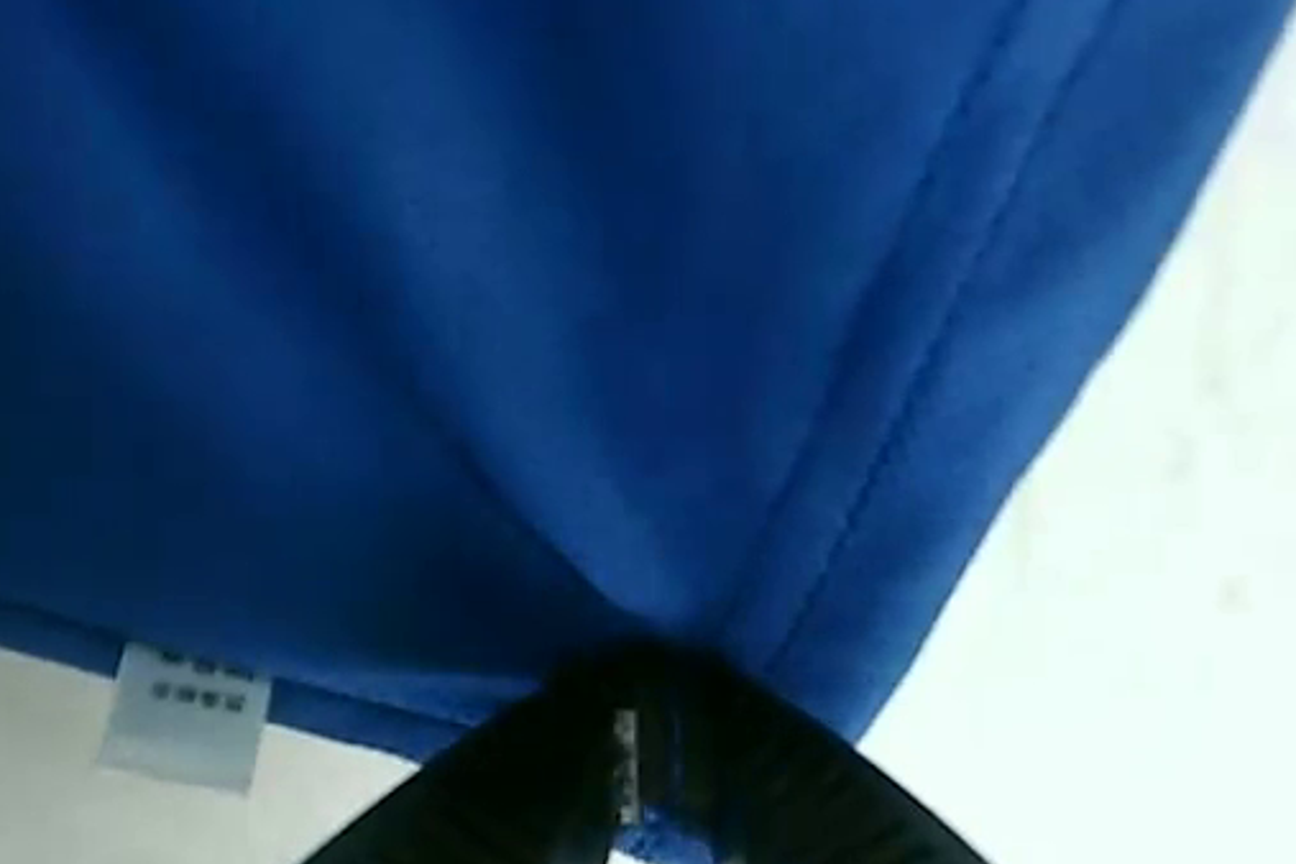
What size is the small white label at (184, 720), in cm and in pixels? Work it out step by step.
True span ≈ 1.6 cm
Edges: (114, 704), (258, 738)
Span in pixels = √((258 - 114)² + (738 - 704)²) = 148 px
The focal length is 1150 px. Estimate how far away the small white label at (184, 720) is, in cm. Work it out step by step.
Distance = focal length × true span / span in pixels = 1150 × 1.6 / 148 = 12.4 cm
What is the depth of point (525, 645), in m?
0.137
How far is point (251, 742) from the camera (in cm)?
13.1
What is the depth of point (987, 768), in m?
0.145
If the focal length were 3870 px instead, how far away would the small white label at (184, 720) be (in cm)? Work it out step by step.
Distance = focal length × true span / span in pixels = 3870 × 1.6 / 148 = 41.8 cm
